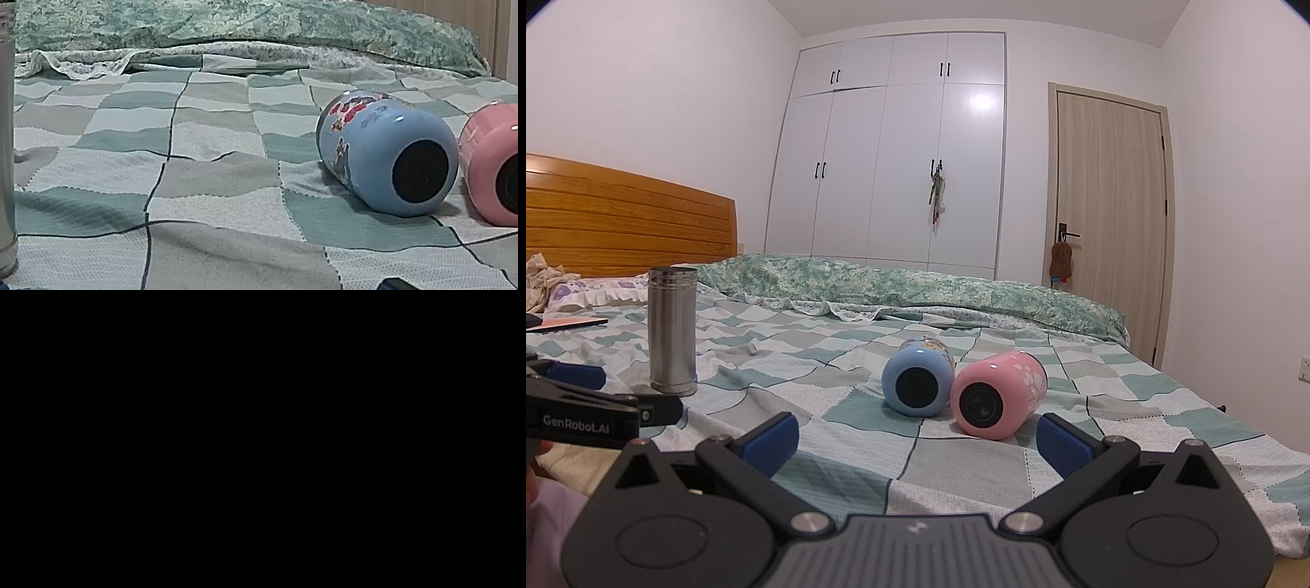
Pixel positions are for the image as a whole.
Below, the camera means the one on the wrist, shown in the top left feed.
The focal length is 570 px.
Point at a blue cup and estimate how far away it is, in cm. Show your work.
Position in the image: (388, 152)
Opposite edges: (364, 203), (405, 105)
Size in the image = √((405 − 364)² + (203 − 105)²) = 106 px
Actual size ≈ 7.5 cm
Distance from the camera = focal length × actual size / size in the image = 570 × 7.5 / 106 = 40.3 cm
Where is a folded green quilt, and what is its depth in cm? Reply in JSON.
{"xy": [197, 25], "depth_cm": 111.5}
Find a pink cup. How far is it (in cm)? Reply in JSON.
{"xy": [515, 164], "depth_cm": 34.0}
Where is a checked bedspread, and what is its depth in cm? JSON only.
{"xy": [218, 245], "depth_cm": 30.8}
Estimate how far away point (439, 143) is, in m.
0.37
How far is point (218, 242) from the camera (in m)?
0.31
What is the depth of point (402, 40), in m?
1.13
